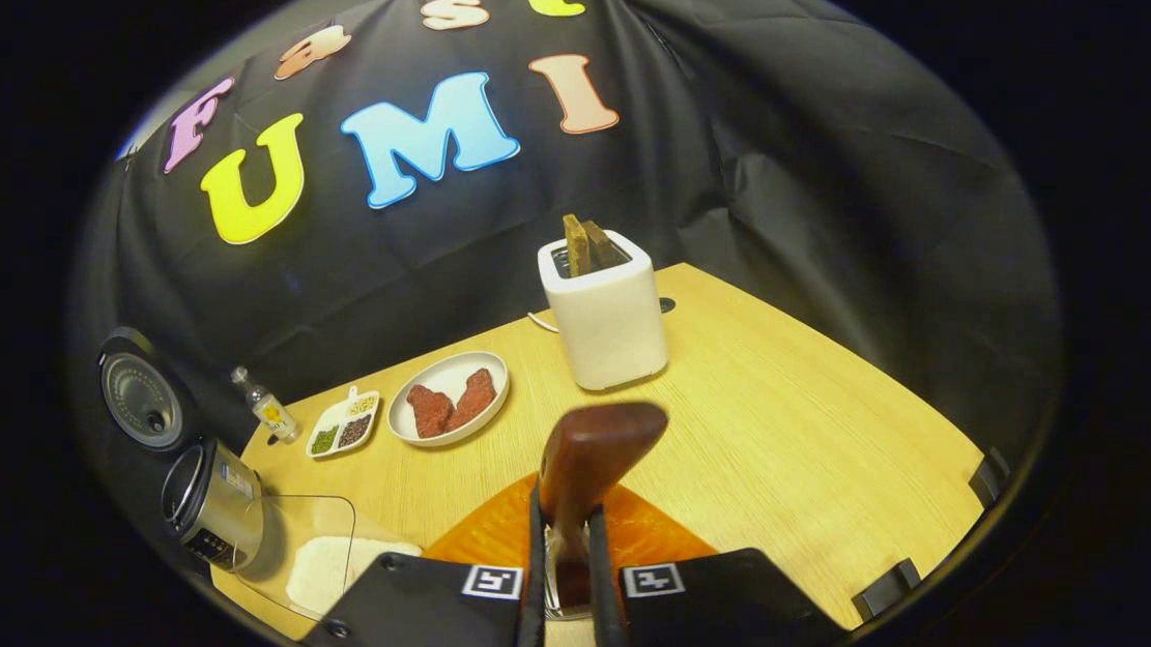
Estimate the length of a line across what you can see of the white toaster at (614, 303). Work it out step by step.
Actual size ≈ 11.3 cm
Opposite edges: (555, 322), (655, 291)
Apparent size = √((655 - 555)² + (322 - 291)²) = 105 px
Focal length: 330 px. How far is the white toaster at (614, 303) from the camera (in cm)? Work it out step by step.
Distance = focal length · actual size / apparent size = 330 · 11.3 / 105 = 35.5 cm
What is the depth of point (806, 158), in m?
0.458
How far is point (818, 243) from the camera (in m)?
0.534
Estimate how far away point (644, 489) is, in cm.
26.2
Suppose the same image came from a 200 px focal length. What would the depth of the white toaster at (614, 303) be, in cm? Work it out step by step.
Distance = focal length · actual size / apparent size = 200 · 11.3 / 105 = 21.5 cm
